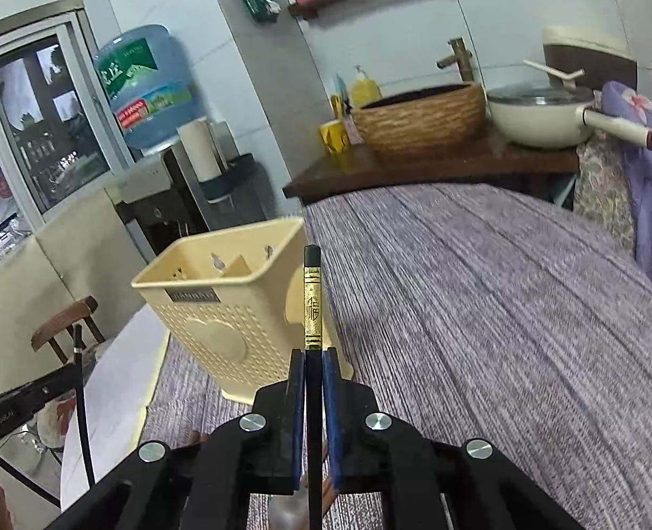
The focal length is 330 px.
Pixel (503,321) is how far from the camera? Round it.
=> 28cm
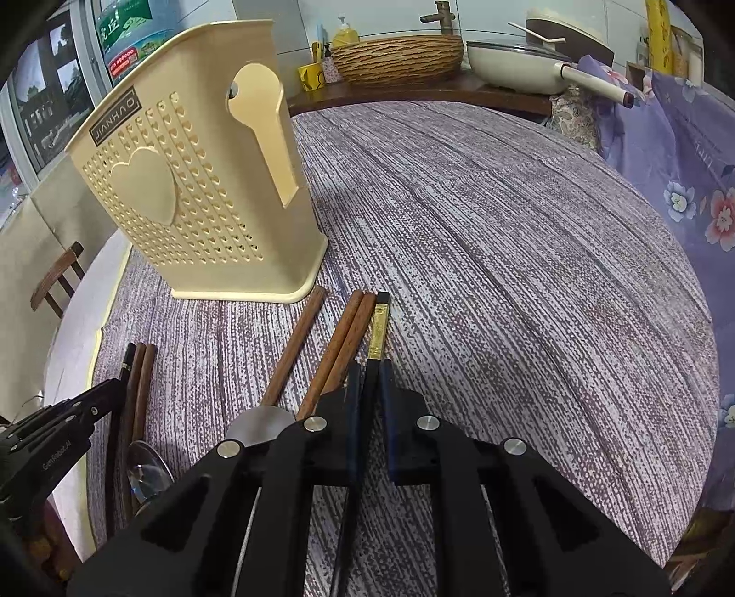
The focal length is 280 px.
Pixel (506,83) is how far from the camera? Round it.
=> 46cm
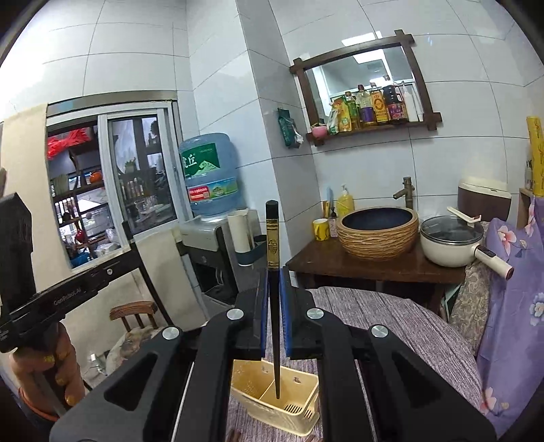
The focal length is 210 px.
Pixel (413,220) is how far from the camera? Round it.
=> 70cm
